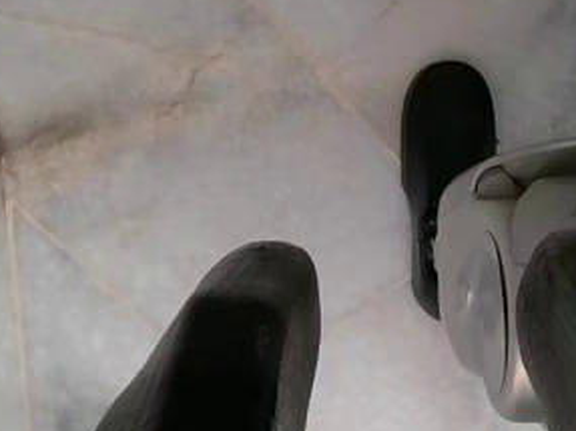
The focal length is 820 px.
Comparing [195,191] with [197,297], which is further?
[195,191]

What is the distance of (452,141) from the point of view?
58.7 cm

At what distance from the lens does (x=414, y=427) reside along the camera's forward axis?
65.9 cm

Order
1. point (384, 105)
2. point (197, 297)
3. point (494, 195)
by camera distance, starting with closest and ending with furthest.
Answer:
point (197, 297)
point (494, 195)
point (384, 105)

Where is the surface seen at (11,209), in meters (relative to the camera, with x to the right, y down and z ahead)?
(-0.217, -0.005, 0.668)

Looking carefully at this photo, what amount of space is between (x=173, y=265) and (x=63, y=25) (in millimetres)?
203

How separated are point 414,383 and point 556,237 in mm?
574

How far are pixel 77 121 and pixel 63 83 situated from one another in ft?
0.101

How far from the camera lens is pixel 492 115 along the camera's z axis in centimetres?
61.1

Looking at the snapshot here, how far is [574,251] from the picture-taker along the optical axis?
91 mm

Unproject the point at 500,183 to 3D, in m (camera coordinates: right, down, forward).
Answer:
(0.095, -0.014, 0.358)

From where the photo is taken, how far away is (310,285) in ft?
0.393

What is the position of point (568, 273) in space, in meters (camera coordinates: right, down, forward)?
(0.031, 0.006, 0.087)

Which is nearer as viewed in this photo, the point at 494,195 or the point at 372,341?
the point at 494,195

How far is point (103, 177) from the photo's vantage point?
2.152ft

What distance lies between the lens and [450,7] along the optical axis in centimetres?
63.0

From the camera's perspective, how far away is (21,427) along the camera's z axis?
693 mm

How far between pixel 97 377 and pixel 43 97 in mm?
227

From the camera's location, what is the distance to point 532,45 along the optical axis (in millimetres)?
624

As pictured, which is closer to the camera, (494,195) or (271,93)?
(494,195)

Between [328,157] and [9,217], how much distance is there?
10.14 inches

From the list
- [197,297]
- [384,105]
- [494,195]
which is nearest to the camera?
[197,297]

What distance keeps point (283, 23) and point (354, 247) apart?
18.0cm
